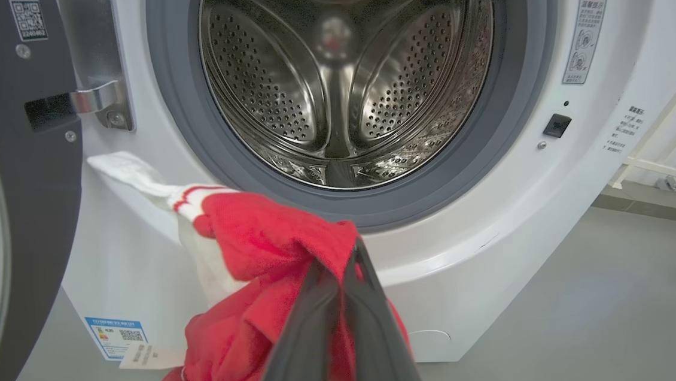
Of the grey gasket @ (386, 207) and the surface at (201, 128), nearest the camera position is the surface at (201, 128).
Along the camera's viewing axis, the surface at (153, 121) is 0.254 m out.
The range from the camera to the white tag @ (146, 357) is 0.428 m.
